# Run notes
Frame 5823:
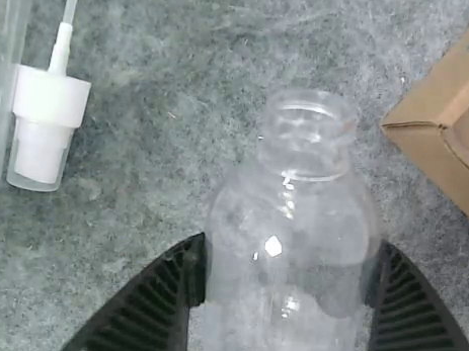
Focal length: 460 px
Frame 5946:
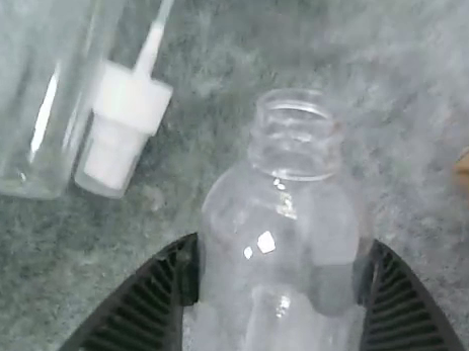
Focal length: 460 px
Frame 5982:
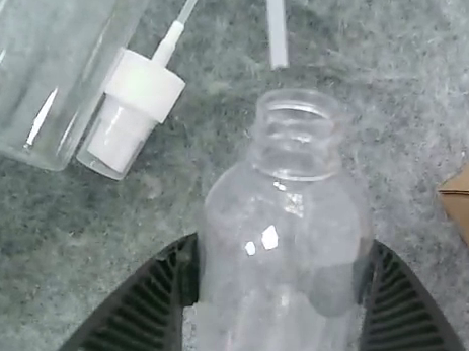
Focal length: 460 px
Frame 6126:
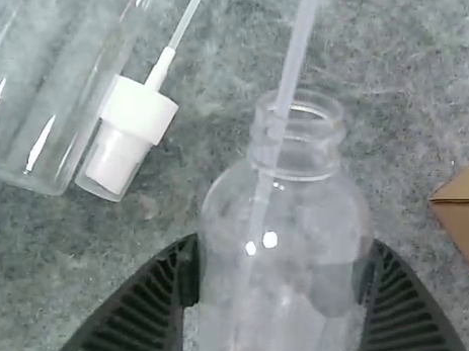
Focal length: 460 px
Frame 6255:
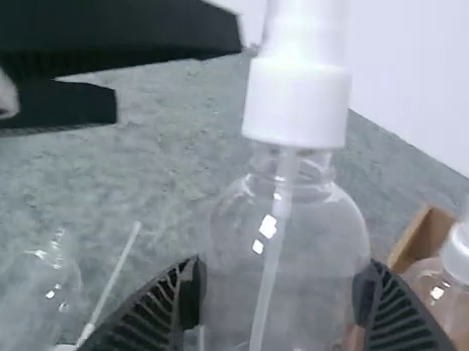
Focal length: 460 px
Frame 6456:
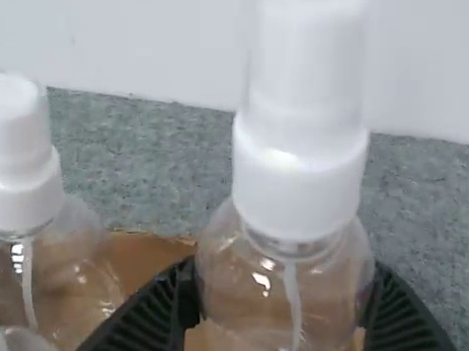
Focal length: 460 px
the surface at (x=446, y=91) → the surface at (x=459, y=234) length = 0.09 metres
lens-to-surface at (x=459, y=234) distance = 0.26 metres
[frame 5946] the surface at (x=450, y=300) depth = 0.18 metres
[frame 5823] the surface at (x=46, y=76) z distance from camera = 0.16 metres
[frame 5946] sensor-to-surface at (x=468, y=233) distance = 0.17 metres
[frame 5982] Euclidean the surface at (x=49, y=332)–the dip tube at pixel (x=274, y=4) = 0.15 metres
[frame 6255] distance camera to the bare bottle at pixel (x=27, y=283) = 0.26 metres
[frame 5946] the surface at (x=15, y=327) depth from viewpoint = 0.17 metres
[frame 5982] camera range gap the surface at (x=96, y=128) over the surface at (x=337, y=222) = 0.03 metres
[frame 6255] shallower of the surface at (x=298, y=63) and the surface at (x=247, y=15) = the surface at (x=298, y=63)
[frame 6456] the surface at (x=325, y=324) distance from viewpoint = 0.11 metres
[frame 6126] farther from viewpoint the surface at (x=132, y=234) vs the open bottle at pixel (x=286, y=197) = the surface at (x=132, y=234)
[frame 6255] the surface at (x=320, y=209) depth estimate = 0.11 metres
